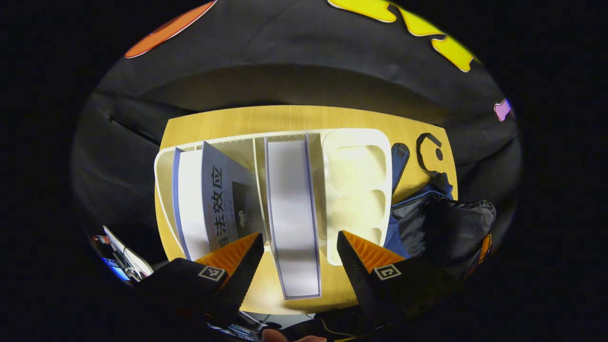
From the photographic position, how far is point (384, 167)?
173 mm

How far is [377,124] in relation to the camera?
1.262ft

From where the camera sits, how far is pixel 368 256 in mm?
89

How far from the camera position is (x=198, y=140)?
0.305 metres

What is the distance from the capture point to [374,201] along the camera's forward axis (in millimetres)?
178

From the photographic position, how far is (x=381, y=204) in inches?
6.97

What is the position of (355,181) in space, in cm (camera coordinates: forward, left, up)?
(17.0, -6.1, -1.1)

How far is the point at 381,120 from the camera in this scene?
15.31 inches

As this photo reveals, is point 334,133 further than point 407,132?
No

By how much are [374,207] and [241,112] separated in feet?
1.218

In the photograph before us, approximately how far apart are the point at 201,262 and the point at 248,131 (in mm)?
317

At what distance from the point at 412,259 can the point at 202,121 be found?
0.479 meters

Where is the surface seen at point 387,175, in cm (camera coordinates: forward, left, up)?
(17.2, -10.8, -0.3)

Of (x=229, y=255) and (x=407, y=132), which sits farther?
(x=407, y=132)

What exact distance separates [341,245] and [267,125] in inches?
12.39

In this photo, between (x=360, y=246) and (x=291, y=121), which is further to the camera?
(x=291, y=121)

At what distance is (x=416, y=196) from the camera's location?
0.285m

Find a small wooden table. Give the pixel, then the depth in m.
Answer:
(285, 116), 0.341 m

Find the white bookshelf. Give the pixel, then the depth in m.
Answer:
(356, 142), 0.163 m
